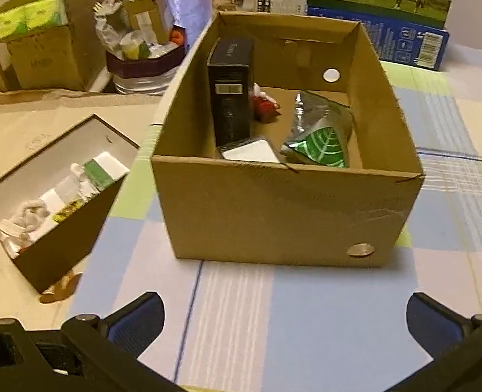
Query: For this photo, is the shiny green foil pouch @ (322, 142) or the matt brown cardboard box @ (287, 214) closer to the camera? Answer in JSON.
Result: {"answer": "matt brown cardboard box"}
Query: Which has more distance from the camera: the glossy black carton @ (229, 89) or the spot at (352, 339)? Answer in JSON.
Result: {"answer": "glossy black carton @ (229, 89)"}
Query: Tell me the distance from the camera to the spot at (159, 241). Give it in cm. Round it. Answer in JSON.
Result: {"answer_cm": 38}
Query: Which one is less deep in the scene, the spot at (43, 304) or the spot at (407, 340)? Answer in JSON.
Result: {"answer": "spot at (407, 340)"}
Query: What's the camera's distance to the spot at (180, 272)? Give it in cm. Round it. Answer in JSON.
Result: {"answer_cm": 36}
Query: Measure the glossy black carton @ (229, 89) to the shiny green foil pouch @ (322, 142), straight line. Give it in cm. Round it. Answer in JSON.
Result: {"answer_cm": 12}
